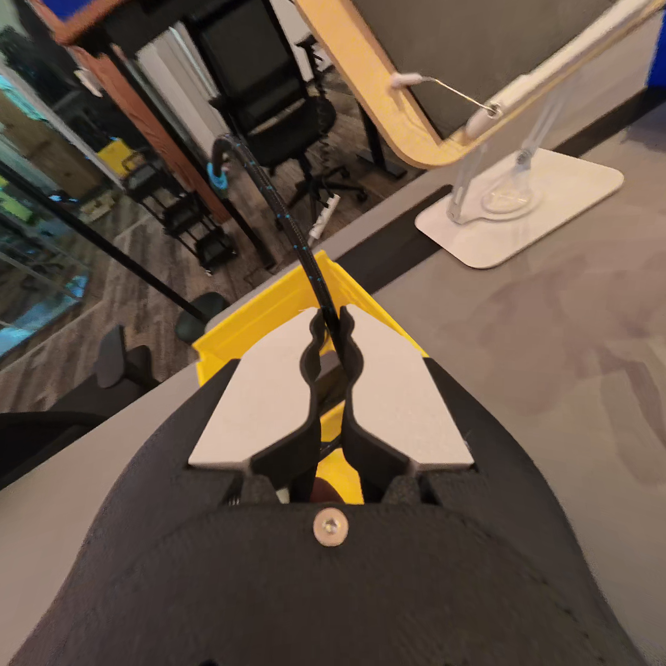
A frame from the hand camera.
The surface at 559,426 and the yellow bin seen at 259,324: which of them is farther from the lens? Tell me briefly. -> My answer is the yellow bin seen at 259,324.
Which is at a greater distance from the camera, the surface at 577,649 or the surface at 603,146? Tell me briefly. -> The surface at 603,146, it's more distant.
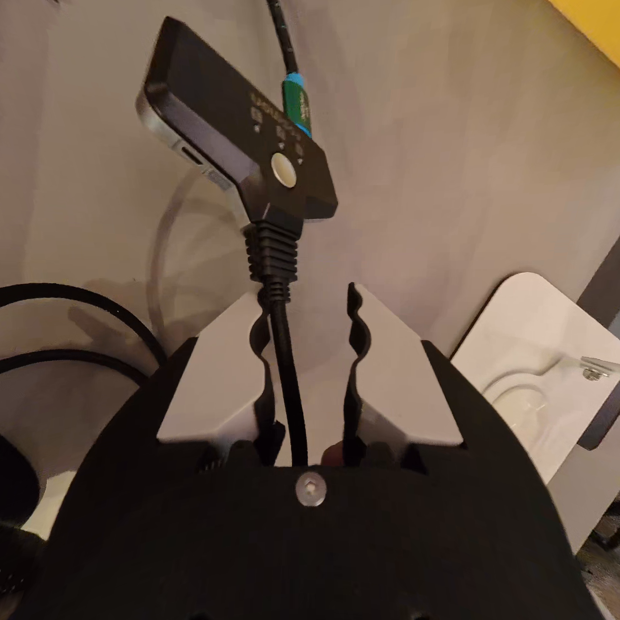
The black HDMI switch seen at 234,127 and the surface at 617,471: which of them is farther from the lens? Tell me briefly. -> My answer is the surface at 617,471.
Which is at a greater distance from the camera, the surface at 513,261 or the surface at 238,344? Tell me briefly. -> The surface at 513,261, it's more distant.
